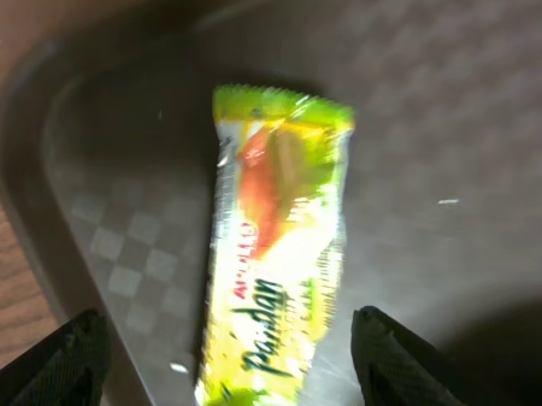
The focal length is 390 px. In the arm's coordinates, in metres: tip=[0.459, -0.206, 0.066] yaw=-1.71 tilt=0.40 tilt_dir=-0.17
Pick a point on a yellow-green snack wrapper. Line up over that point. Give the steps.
Yellow-green snack wrapper: at (284, 129)
Where the gripper would land: (221, 268)
Offset right in the picture ≈ 0.024 m
Offset up in the picture ≈ 0.054 m
Picture right, in the arm's axes = (cos(yaw), sin(yaw)) = (cos(-1.71), sin(-1.71)) = (-0.139, -0.990)
Picture up, in the arm's axes = (-sin(yaw), cos(yaw)) = (0.990, -0.139)
Move = offset right * picture right + offset up * picture up = 0.024 * (-0.139, -0.990) + 0.054 * (0.990, -0.139) = (0.050, -0.031) m
New position = tip + move = (0.459, -0.206) + (0.050, -0.031) = (0.509, -0.237) m
Distance to move = sqrt(0.050^2 + (-0.031)^2) = 0.059 m
Lined up already (within 0.02 m)? 0.059 >= 0.02, so no
